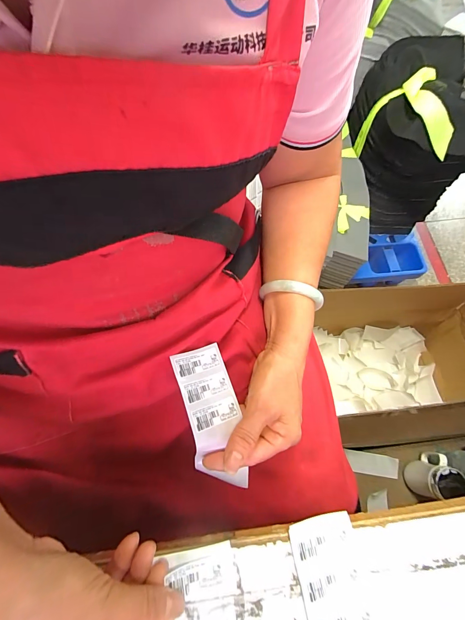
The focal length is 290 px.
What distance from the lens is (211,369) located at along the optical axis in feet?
0.962

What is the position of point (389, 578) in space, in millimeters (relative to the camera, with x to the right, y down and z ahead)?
(124, 212, 231)

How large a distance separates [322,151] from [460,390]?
37.15 inches

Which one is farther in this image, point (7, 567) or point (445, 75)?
point (445, 75)

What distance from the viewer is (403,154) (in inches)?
31.40

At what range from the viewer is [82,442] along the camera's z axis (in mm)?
325

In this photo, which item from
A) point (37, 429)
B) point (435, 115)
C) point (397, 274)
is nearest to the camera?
point (37, 429)

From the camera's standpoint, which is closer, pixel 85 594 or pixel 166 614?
pixel 85 594

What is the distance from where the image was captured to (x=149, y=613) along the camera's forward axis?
0.191 meters

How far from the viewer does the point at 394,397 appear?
37.21 inches

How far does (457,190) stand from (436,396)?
3.289 ft

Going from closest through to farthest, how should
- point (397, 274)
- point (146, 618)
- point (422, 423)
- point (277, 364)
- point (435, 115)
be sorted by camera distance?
point (146, 618) → point (277, 364) → point (435, 115) → point (422, 423) → point (397, 274)

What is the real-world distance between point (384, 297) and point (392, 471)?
0.585 meters

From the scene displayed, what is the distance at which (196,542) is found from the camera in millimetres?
246

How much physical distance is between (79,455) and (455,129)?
1.055 m

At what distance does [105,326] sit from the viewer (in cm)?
23.2

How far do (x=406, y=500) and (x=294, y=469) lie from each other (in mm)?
625

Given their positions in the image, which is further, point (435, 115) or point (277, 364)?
point (435, 115)

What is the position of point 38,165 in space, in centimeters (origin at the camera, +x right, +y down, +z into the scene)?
(-9.2, -6.9, 14.0)

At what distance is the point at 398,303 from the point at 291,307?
91.0 cm

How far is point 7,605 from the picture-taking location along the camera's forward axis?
156 mm

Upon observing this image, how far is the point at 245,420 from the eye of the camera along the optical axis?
0.256 meters

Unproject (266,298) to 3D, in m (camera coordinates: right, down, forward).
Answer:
(0.038, -0.013, 0.330)
